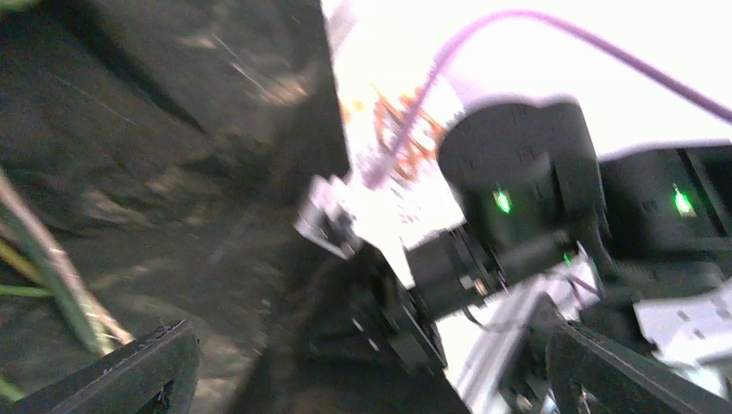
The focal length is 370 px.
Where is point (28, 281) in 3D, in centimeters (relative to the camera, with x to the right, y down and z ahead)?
(-19.8, 4.4, 21.6)

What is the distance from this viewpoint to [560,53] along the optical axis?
60.9 cm

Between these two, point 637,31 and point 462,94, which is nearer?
point 637,31

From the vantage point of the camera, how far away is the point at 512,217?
181 millimetres

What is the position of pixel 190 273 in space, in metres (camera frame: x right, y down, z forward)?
(-0.132, 0.051, 0.277)

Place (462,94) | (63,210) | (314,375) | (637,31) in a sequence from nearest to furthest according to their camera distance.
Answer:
(63,210) → (314,375) → (637,31) → (462,94)

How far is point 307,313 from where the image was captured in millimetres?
321

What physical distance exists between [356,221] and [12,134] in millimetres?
235

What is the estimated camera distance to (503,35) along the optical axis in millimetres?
648

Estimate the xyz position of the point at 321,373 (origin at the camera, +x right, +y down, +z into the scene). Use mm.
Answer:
(-38, 138, 307)

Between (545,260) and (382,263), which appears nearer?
(545,260)

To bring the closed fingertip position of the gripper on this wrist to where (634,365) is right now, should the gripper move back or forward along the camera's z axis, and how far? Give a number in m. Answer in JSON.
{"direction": "back", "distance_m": 0.027}

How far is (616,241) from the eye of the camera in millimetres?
196

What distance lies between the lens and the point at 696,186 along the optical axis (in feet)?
0.60

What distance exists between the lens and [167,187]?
0.952 ft

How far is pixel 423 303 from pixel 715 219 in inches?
5.99

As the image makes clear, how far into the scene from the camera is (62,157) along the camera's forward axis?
25.4cm

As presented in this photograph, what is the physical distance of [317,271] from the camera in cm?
34.4

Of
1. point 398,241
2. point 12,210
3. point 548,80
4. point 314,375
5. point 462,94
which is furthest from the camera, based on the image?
point 462,94

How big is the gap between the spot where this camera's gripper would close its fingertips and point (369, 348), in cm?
17.2

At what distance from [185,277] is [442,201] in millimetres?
340

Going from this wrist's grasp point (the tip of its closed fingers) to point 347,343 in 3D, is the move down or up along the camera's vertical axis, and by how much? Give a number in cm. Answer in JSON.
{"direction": "down", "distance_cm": 6.2}

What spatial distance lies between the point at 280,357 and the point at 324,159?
0.644 feet

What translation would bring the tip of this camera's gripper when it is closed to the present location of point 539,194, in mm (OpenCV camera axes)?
(78, -40, 77)

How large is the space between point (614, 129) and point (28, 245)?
0.73 meters

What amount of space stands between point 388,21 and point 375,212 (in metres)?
0.38

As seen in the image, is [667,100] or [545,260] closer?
[545,260]
